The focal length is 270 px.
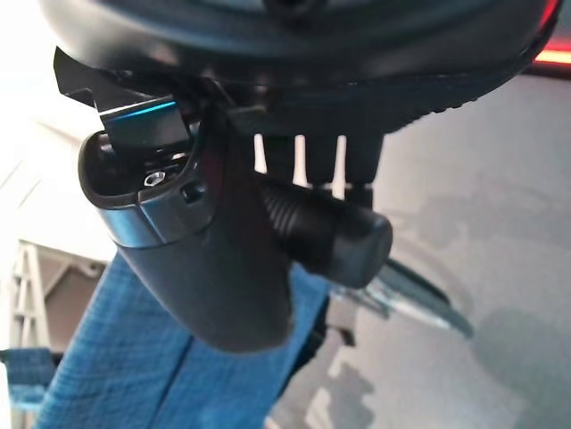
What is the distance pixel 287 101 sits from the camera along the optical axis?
2.69 inches

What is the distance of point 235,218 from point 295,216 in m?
0.055

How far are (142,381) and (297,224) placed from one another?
15.7cm

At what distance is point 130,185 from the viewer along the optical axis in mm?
61

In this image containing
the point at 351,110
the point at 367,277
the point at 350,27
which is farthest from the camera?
the point at 367,277

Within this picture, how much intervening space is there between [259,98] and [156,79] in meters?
0.023

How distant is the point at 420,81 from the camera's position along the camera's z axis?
61 mm

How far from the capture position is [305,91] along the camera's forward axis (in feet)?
0.214

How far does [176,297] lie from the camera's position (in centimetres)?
7.0

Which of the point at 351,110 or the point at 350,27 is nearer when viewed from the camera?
the point at 350,27

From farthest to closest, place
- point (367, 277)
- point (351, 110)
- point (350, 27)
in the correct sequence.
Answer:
1. point (367, 277)
2. point (351, 110)
3. point (350, 27)

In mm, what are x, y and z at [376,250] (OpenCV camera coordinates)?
(38, 11, 111)

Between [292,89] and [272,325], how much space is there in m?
0.067

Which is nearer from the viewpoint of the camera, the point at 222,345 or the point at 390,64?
the point at 390,64

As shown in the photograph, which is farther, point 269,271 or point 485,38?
point 269,271

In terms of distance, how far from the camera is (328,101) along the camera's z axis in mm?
69

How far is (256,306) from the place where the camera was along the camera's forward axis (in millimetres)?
78

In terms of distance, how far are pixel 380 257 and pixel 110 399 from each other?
0.179m

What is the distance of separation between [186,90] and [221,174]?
19 mm

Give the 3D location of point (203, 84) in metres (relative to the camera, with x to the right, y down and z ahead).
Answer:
(-0.019, -0.032, 0.062)

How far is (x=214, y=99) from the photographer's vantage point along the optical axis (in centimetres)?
6.6

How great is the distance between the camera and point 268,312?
8.1 centimetres

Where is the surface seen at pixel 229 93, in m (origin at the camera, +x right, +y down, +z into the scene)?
(-0.014, -0.032, 0.066)
